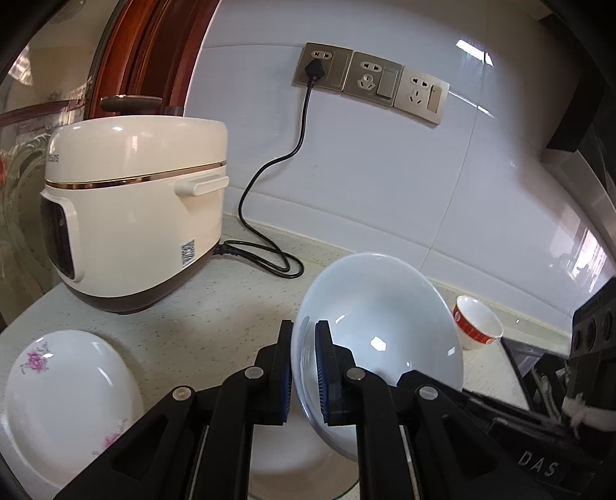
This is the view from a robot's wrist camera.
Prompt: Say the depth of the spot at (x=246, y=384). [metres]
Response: I'd say 0.07 m.

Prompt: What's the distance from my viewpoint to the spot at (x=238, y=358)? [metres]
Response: 0.22 m or so.

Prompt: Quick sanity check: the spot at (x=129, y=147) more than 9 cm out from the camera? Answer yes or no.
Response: Yes.

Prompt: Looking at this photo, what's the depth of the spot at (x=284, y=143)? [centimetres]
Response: It's roughly 37 cm from the lens.

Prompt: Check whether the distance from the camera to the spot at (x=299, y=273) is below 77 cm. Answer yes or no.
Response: Yes.

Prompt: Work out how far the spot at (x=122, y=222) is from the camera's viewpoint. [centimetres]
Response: Somewhere near 16 cm.

